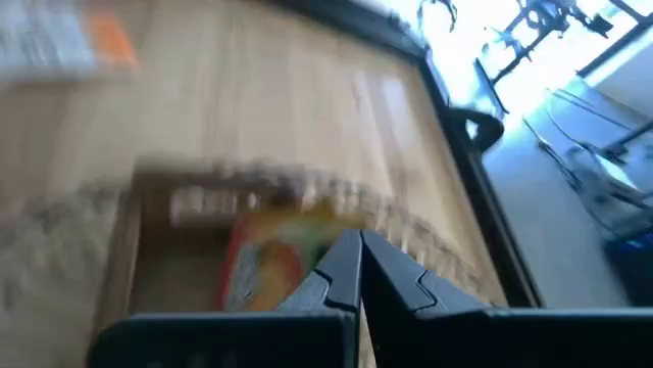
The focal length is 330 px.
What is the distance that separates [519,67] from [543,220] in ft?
6.178

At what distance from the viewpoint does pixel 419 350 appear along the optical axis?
5.6 cm

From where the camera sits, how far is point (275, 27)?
0.341 m

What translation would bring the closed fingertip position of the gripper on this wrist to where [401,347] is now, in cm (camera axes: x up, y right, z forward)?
(-1.4, 0.3, -4.4)

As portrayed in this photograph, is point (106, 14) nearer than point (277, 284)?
No

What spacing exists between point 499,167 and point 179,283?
234.1 centimetres

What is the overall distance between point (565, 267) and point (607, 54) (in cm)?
268.6

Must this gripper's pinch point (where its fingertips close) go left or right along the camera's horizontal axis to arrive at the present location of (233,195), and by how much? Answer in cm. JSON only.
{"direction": "left", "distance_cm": 5.7}

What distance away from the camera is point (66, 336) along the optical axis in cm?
13.6

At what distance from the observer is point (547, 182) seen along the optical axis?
236.4cm

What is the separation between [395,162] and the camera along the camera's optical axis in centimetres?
30.8

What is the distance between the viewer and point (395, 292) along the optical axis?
0.067 meters

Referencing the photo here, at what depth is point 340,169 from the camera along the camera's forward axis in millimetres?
269

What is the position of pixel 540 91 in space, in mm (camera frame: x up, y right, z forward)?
(927, 2077, 3302)

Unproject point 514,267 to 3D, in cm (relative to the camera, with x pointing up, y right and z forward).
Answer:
(-7.3, 15.8, 28.7)

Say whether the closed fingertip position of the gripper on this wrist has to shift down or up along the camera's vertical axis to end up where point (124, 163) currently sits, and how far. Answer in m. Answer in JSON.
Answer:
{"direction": "up", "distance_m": 0.031}

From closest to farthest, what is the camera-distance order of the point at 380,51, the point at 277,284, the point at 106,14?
the point at 277,284 → the point at 106,14 → the point at 380,51

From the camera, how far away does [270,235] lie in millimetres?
135

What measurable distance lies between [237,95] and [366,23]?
23.0cm

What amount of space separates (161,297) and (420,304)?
0.142m

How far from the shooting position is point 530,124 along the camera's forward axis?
279.9 cm

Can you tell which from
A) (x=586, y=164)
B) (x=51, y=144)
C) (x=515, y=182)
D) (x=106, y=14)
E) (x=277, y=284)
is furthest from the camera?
(x=586, y=164)

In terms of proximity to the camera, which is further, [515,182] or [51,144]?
[515,182]

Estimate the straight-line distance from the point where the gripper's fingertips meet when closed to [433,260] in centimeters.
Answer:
16.4

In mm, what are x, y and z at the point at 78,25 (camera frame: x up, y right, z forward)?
(108, -173, 222)

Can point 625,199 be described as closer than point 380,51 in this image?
No

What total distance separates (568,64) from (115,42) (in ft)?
13.789
